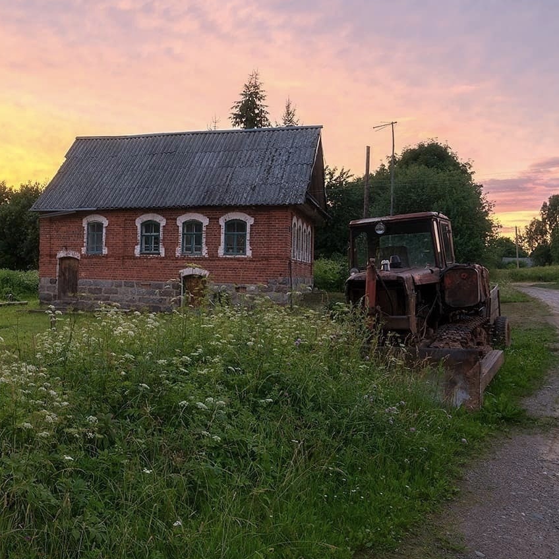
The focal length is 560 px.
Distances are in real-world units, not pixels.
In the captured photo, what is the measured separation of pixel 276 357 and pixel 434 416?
6.17 ft

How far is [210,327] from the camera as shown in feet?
20.9

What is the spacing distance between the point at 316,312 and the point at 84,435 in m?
4.79

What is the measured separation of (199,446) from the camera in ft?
13.8

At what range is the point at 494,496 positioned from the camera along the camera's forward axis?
188 inches

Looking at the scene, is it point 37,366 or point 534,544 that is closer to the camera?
point 534,544

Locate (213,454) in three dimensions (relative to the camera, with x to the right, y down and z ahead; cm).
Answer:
(-48, 129, 414)

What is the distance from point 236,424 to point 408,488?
154 cm

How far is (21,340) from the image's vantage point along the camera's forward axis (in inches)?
249

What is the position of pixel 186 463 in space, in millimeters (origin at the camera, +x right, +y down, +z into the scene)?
(-648, 1292, 3939)

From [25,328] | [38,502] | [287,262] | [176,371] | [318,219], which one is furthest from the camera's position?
[318,219]

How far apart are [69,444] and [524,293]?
30698mm

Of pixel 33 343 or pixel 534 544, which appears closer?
pixel 534 544

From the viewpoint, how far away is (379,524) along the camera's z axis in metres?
4.09

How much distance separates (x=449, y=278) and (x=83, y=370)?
6629mm

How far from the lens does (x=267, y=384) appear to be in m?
5.42

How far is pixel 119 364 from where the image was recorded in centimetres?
496

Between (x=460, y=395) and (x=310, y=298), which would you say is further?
(x=310, y=298)

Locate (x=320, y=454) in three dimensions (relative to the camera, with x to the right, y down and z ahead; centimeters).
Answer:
(34, 147, 470)

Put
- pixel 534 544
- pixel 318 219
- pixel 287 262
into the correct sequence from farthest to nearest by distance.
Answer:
pixel 318 219 → pixel 287 262 → pixel 534 544

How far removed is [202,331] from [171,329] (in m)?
0.36

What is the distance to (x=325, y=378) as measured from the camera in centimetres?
574

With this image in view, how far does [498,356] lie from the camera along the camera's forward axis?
349 inches
